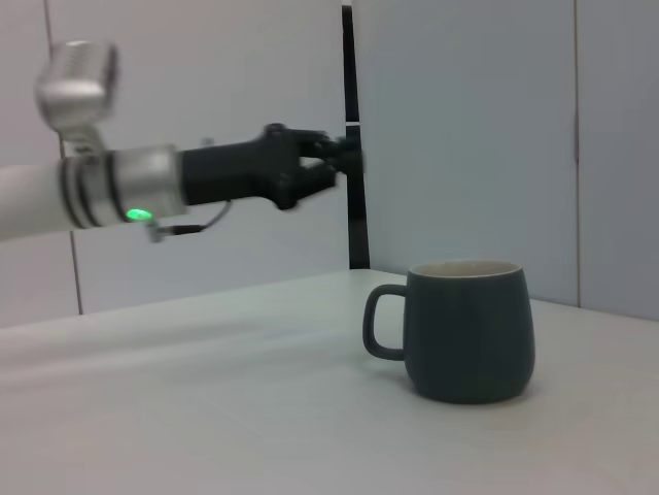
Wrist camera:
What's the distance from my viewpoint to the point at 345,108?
About 97.2 centimetres from the camera.

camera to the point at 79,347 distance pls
It's roughly 62.6 centimetres from the lens.

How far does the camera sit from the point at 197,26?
81.7 centimetres, roughly.

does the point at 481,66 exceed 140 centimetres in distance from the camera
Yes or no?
No

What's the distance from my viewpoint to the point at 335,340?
Roughly 59.4 centimetres from the viewpoint.

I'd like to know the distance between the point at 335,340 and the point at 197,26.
Somewhere around 47.3 centimetres.

